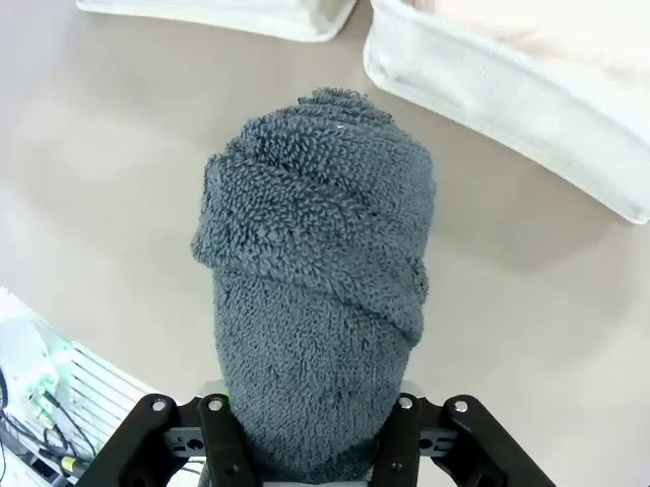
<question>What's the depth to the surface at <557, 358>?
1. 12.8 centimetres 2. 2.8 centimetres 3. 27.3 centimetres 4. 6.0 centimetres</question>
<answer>3</answer>
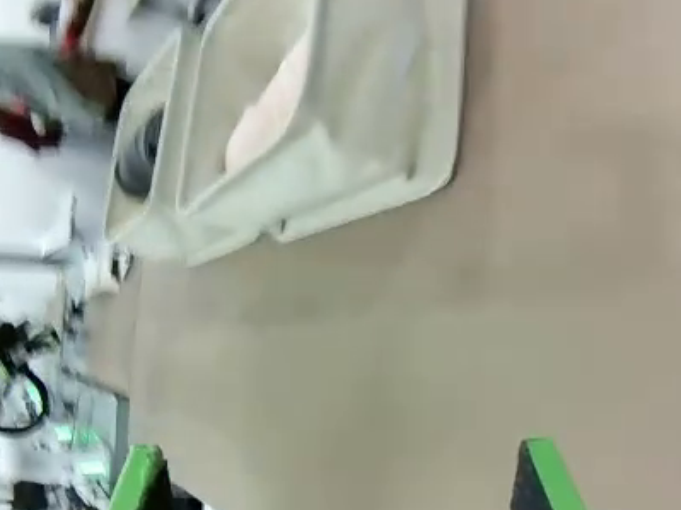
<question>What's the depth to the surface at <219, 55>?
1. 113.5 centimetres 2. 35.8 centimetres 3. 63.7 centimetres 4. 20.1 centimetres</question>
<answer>3</answer>
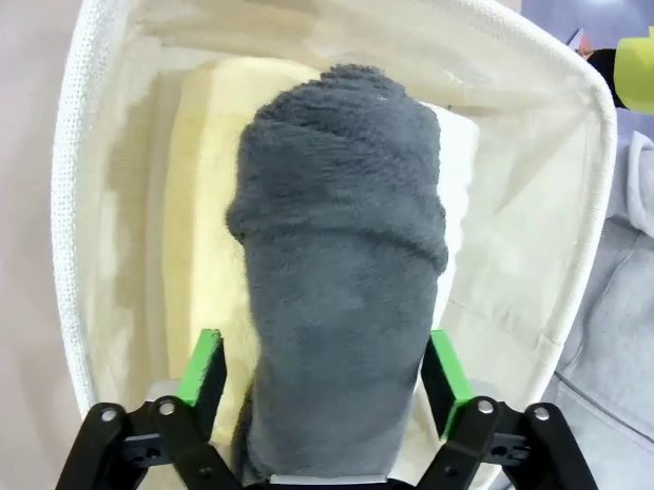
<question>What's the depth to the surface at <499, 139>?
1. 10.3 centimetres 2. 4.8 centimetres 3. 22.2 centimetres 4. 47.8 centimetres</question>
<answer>3</answer>
